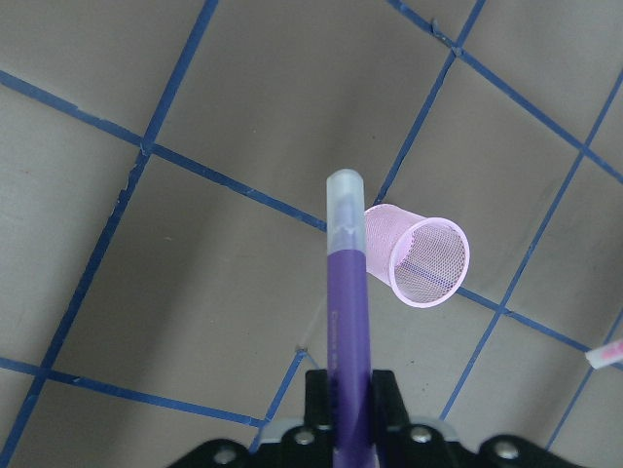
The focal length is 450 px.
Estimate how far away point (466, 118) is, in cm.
52.5
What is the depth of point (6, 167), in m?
0.38
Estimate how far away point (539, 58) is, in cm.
54.0
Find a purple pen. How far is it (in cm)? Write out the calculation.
Location: (347, 287)
Edge pixels: (328, 319), (368, 318)
Span in the image = sqrt((368 - 328)**2 + (319 - 318)**2) = 40 px
Physical span ~ 1.4 cm
Distance = focal length * physical span / span in the image = 450 * 1.4 / 40 = 15.8 cm
